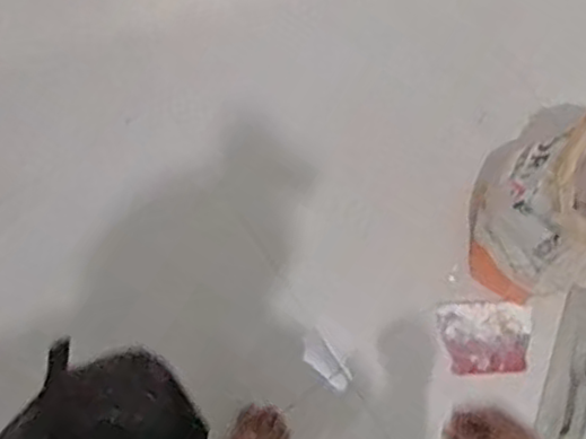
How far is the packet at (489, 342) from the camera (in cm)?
140.3
